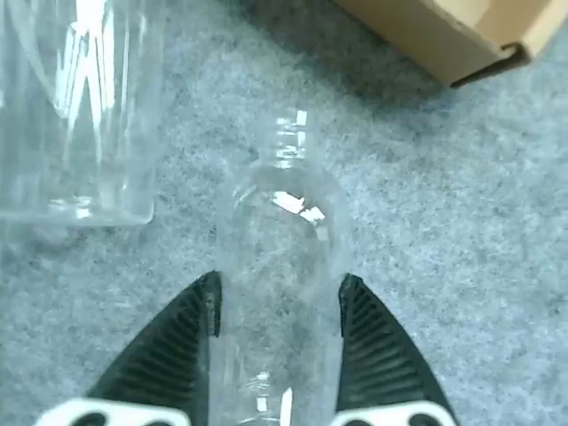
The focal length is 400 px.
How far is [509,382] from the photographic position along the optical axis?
0.142 metres

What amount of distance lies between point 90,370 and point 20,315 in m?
0.030

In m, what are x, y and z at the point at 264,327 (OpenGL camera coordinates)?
(-0.009, -0.036, -0.128)

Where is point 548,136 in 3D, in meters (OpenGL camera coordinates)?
(0.081, 0.025, -0.128)

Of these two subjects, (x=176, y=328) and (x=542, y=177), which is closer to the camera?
(x=176, y=328)

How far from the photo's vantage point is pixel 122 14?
12.1 centimetres

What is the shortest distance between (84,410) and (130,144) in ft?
0.266

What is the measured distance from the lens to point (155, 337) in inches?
3.67

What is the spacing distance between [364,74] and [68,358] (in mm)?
136

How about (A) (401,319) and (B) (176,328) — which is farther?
(A) (401,319)

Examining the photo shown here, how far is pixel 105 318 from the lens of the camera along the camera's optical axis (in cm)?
13.5

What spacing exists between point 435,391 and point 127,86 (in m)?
0.119

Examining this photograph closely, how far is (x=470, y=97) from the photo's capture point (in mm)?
125

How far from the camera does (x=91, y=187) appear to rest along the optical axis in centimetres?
12.7

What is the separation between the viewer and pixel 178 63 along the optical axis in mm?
122

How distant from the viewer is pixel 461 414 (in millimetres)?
144

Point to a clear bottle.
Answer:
(280, 222)
